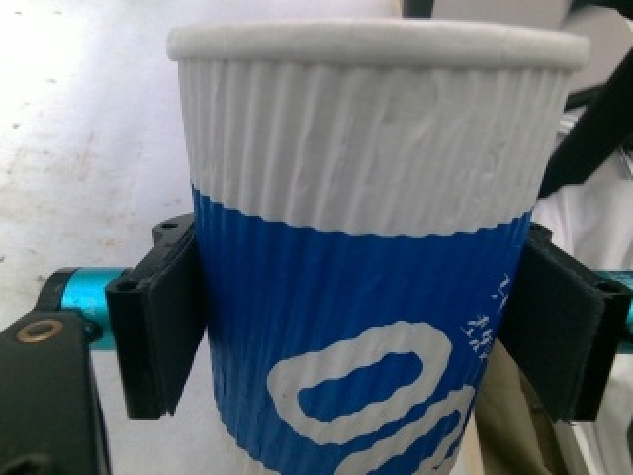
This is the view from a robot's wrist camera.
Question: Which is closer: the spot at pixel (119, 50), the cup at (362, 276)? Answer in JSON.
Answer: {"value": "cup at (362, 276)"}

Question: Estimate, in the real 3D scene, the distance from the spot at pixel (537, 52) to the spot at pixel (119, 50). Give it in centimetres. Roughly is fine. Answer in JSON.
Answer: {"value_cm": 24}

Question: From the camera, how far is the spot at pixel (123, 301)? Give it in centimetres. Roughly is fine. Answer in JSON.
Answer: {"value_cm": 7}

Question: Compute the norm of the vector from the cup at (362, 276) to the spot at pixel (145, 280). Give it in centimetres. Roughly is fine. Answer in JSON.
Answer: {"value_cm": 4}

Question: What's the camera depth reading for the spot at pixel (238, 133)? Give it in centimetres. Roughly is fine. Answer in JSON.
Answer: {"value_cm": 6}

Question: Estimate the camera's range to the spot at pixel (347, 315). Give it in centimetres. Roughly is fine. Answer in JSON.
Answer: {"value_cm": 6}

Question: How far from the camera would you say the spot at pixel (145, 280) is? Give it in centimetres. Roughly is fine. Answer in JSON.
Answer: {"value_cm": 7}

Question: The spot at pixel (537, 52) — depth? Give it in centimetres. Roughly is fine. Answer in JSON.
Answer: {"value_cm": 5}

